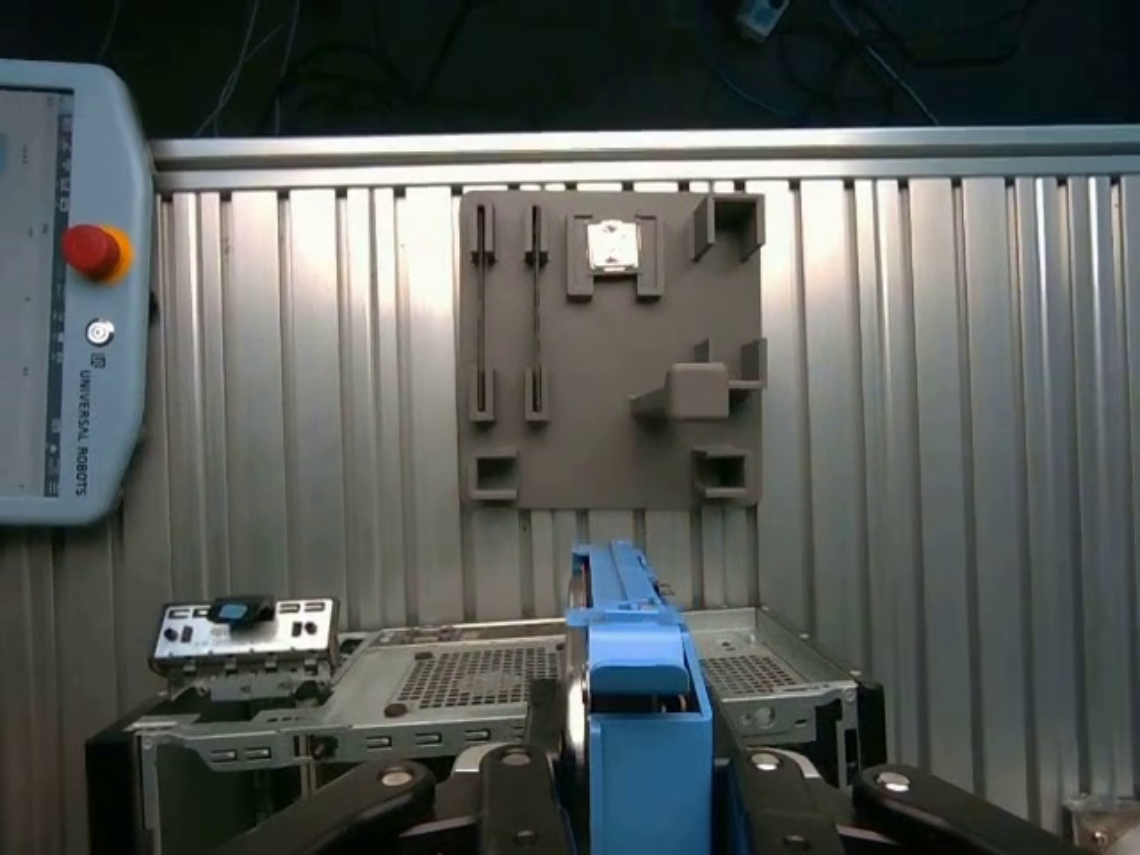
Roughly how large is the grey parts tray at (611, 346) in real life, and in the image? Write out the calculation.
Actual size ≈ 21.4 cm
Opposite edges: (611, 195), (611, 506)
Size in the image = 506 - 195 = 311 px
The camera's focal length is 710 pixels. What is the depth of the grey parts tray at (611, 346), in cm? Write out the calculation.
Depth = focal length · actual size / size in the image = 710 · 21.4 / 311 = 48.9 cm
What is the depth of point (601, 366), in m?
0.484
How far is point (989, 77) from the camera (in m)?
1.353
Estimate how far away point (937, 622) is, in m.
0.498
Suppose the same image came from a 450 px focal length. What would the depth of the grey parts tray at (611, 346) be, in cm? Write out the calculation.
Depth = focal length · actual size / size in the image = 450 · 21.4 / 311 = 31.0 cm
